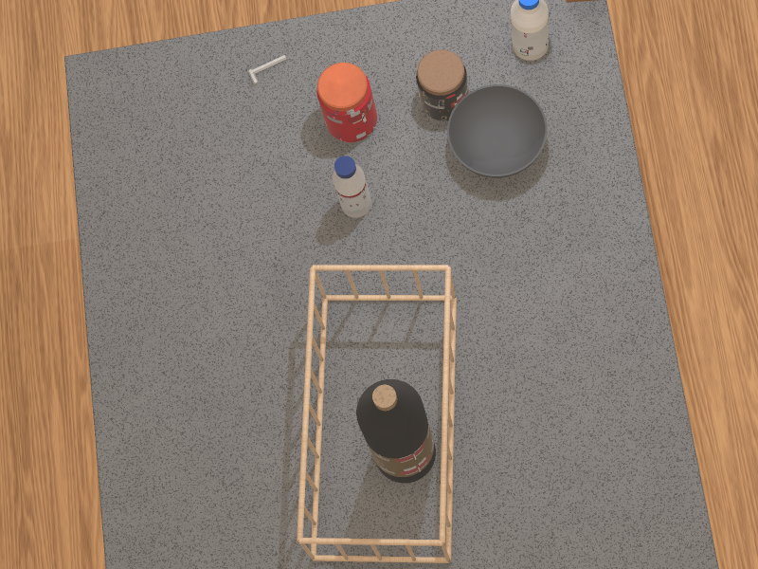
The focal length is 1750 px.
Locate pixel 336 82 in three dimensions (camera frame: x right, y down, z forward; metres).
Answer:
(-0.061, -0.293, 2.542)

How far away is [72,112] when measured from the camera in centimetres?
271.0

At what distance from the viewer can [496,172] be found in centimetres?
259.5

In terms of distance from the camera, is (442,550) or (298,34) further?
(298,34)

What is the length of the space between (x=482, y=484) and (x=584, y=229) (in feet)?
1.33

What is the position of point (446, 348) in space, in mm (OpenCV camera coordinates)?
(92, 87, 2380)

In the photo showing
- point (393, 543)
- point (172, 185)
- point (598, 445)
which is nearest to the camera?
point (393, 543)

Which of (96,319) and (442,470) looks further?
(96,319)

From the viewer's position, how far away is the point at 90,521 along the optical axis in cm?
344.5

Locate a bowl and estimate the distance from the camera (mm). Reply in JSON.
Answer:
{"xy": [496, 131], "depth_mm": 2626}

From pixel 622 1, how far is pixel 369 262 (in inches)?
53.21

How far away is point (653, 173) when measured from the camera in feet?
11.69

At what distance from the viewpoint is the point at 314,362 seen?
8.341 feet

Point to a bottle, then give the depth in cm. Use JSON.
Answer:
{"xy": [396, 430], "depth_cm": 223.5}

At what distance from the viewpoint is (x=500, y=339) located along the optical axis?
2.53m

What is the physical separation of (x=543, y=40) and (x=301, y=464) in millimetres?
749

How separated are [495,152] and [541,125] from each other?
8.3cm

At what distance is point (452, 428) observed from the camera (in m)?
2.48

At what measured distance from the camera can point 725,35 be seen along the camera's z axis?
364.4 centimetres
